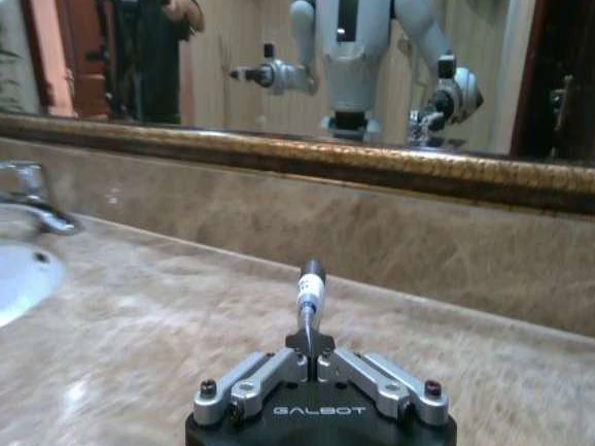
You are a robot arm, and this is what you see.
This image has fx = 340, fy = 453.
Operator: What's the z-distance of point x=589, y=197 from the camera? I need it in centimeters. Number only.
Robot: 42
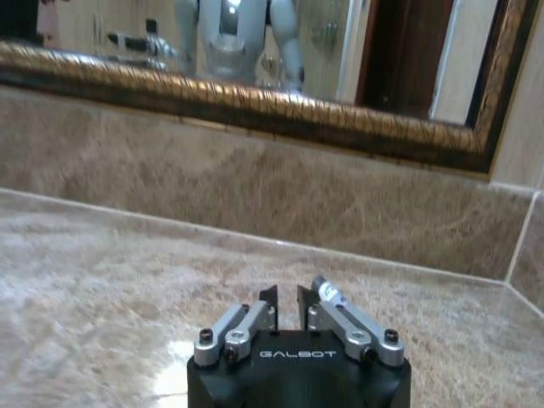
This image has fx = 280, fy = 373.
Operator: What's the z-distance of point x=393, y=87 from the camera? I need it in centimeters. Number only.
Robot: 127
